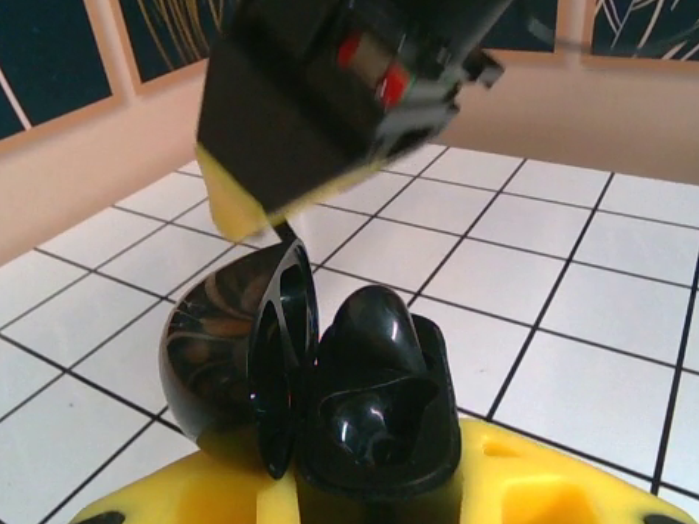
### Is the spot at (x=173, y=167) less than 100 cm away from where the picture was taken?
yes

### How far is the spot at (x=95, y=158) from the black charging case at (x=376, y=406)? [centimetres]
67.6 cm

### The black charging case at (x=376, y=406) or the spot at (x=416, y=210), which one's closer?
the black charging case at (x=376, y=406)

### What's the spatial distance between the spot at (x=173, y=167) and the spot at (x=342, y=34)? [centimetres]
67.9 cm

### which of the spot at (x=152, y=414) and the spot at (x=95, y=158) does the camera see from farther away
the spot at (x=95, y=158)

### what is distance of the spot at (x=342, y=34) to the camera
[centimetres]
14.0 cm

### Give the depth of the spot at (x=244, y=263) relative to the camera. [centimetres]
8.6 cm

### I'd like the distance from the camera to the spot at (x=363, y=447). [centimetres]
7.6 cm

